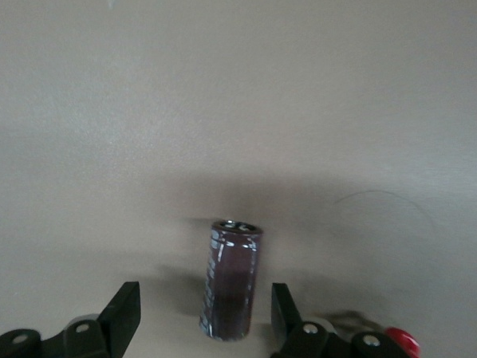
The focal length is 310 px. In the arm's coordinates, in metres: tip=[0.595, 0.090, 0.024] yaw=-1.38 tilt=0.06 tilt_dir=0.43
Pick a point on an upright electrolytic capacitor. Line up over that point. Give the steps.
Upright electrolytic capacitor: pixel (232, 280)
Going straight down, the gripper lands at: (206, 300)
Error right in the picture ≈ 0.015 m
Error up in the picture ≈ 0.012 m
Picture right, in the arm's axes = (cos(yaw), sin(yaw)) = (cos(-1.38), sin(-1.38)) = (0.190, -0.982)
Picture up, in the arm's axes = (-sin(yaw), cos(yaw)) = (0.982, 0.190)
Move = error right * picture right + error up * picture up = 0.015 * (0.190, -0.982) + 0.012 * (0.982, 0.190) = (0.015, -0.012) m
Target = tip + move = (0.595, 0.090) + (0.015, -0.012) = (0.610, 0.078) m
Length of the move = sqrt(0.015^2 + (-0.012)^2) = 0.019 m
Lined up before moving (within 0.02 m)? 0.019 < 0.02, so yes
